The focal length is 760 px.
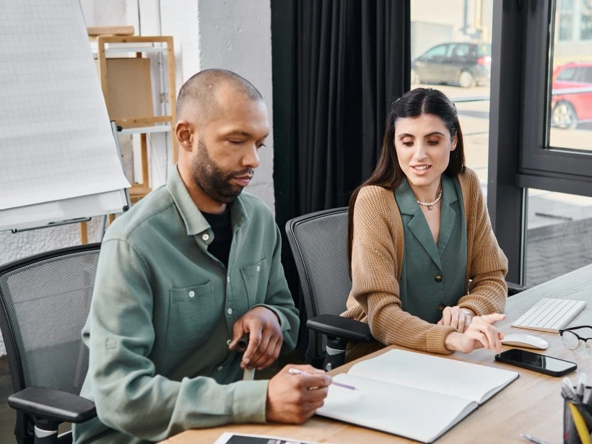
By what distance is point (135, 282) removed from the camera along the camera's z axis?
4.30 feet

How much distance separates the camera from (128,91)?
334cm

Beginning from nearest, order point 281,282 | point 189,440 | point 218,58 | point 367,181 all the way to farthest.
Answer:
point 189,440
point 281,282
point 367,181
point 218,58

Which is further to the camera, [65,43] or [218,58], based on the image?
[218,58]

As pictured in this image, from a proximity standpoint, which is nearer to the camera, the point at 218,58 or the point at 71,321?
the point at 71,321

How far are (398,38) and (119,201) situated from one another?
3.92 ft

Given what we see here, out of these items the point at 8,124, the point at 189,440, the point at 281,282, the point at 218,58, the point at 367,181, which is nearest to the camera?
the point at 189,440

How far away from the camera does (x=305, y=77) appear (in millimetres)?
3219

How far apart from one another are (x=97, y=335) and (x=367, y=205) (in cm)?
87

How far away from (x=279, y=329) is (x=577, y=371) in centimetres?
59

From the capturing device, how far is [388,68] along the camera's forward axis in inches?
113

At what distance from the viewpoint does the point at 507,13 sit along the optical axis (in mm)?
2754

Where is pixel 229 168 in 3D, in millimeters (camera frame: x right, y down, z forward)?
(-119, -96, 1364)

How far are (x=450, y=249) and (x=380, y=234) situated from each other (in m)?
0.24

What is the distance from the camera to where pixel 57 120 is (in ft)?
9.01

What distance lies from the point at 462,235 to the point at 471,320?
308 millimetres

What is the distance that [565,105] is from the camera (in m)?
2.80

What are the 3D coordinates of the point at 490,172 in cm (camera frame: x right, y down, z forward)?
(74, -19, 288)

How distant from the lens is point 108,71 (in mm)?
3282

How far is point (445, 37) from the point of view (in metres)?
3.12

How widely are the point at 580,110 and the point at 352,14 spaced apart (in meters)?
0.94

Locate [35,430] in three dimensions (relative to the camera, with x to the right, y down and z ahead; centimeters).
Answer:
(-52, 41, 151)

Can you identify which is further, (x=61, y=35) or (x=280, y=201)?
(x=280, y=201)
